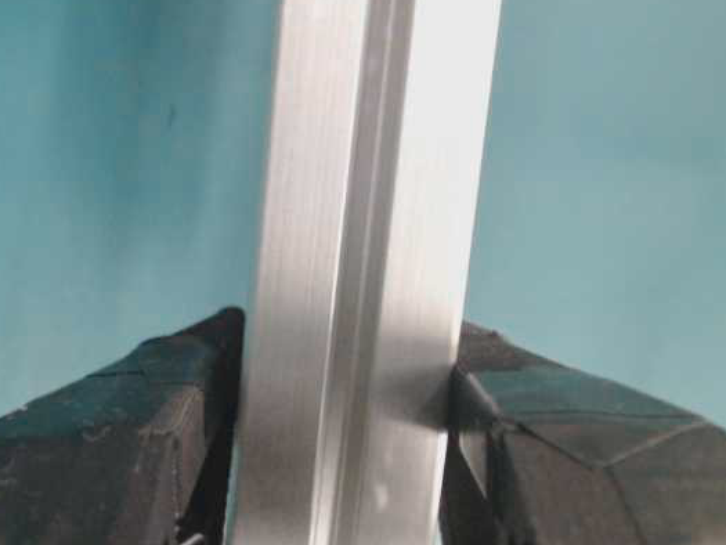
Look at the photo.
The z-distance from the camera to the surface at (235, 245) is 325mm.
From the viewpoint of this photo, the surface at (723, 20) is 346mm away.
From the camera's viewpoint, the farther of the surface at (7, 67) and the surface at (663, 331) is the surface at (663, 331).
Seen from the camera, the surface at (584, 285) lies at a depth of 356mm.
